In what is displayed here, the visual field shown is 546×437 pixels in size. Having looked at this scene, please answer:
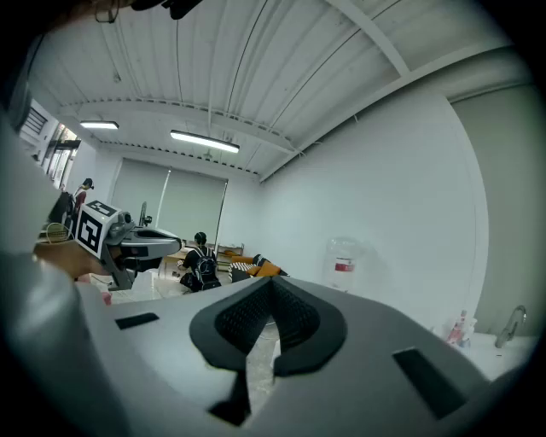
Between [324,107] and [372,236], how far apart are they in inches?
60.36

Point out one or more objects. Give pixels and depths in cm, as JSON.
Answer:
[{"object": "bottle", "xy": [343, 265], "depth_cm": 84.3}]

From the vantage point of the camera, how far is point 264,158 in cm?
274.7

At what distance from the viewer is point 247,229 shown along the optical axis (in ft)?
11.57

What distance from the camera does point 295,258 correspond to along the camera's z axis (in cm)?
177.7

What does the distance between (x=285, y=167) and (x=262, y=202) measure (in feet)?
4.11

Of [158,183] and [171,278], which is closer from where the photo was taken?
[171,278]

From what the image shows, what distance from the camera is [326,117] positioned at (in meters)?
1.33

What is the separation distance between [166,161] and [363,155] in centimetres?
415.9

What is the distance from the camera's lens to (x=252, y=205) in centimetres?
364.9

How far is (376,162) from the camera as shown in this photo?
92.5 cm

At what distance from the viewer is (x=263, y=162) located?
2.95m

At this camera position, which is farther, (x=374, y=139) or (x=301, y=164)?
(x=301, y=164)

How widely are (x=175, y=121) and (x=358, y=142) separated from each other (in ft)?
9.03

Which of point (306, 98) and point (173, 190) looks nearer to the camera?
point (306, 98)

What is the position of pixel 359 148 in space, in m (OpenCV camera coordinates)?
(0.878, -0.698, 1.099)

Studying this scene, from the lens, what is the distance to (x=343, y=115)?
43.58 inches

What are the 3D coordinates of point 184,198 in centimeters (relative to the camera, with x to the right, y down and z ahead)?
(-241.0, -48.5, 303.4)
